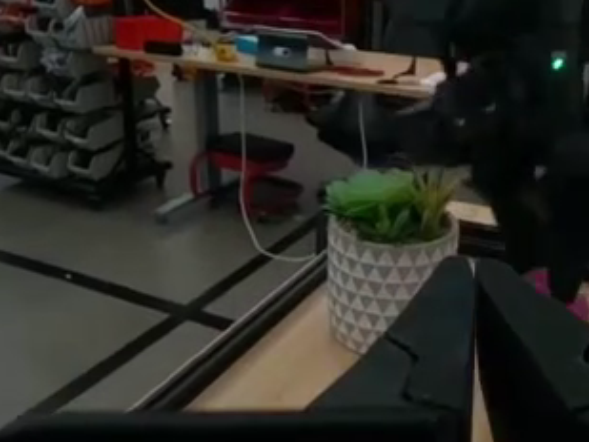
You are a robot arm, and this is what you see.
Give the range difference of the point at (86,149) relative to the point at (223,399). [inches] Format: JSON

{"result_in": 110.3}

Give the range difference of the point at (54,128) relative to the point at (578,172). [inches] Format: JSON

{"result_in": 126.1}

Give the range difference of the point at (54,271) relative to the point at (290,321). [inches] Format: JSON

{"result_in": 80.3}

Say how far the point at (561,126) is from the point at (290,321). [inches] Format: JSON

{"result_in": 17.7}

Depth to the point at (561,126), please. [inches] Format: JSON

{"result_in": 12.0}

